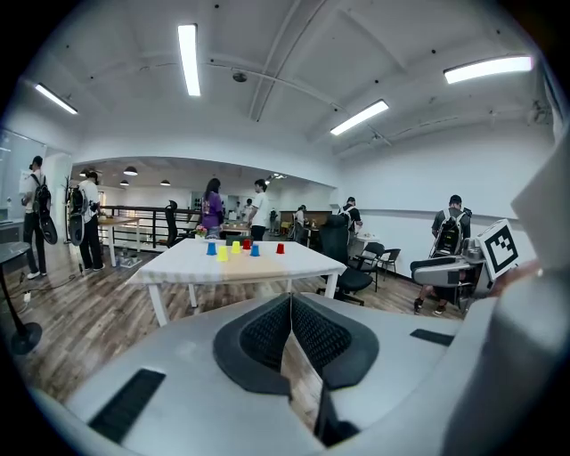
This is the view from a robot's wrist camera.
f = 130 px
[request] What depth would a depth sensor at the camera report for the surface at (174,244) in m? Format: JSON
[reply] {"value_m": 1.77}
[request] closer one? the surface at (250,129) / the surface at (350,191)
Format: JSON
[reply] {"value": "surface at (250,129)"}
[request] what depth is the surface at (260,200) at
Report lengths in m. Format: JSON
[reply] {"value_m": 2.31}
